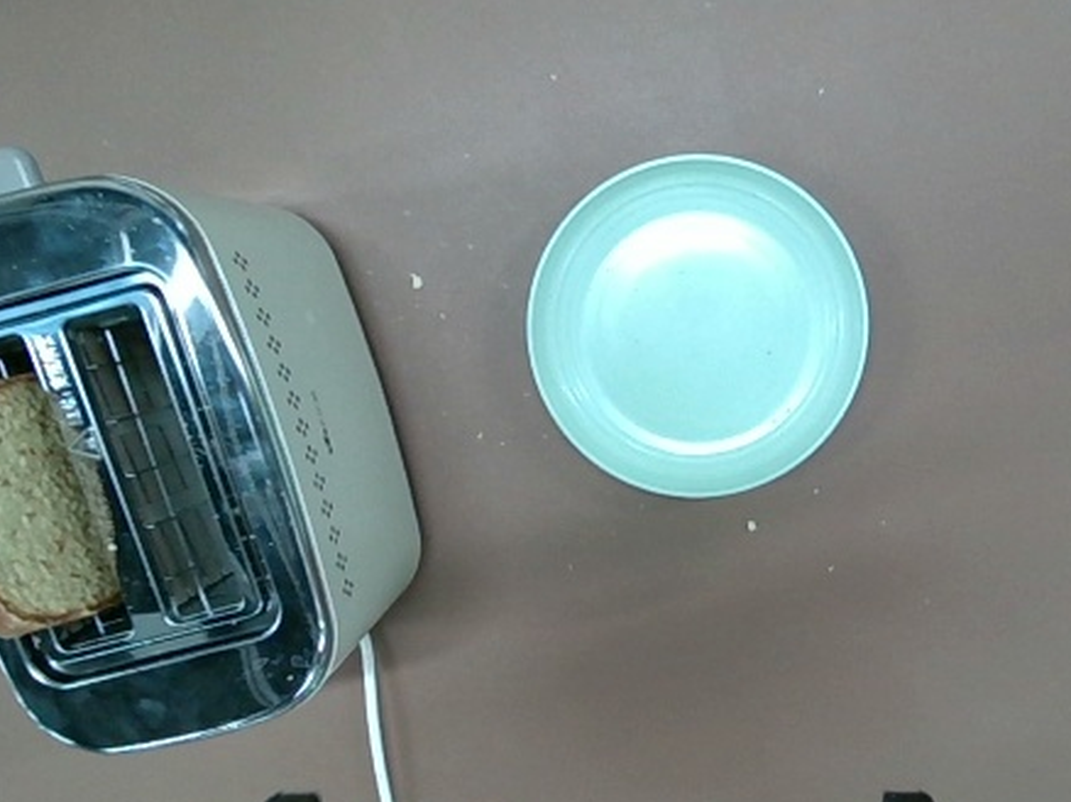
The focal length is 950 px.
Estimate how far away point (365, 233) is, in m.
0.562
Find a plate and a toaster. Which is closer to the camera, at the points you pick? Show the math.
Plate: pixel (698, 309), depth ≈ 56.4 cm
Toaster: pixel (187, 323), depth ≈ 39.4 cm
Compare the depths: 39.4 < 56.4
Closer to the camera: toaster
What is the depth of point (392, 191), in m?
0.558
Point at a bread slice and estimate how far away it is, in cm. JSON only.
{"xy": [8, 512], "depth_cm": 38.5}
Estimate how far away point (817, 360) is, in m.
0.565
